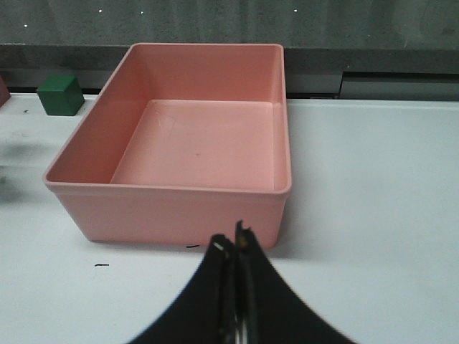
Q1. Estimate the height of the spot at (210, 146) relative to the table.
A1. about 0mm

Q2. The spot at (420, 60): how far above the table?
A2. about 79mm

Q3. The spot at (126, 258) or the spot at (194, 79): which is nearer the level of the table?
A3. the spot at (126, 258)

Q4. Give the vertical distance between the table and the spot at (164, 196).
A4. about 92mm

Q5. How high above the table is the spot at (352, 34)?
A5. about 95mm

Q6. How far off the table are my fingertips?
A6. about 239mm

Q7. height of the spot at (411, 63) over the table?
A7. about 73mm

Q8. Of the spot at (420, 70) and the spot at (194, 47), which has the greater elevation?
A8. the spot at (194, 47)

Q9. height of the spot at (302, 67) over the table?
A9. about 61mm

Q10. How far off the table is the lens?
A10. about 341mm

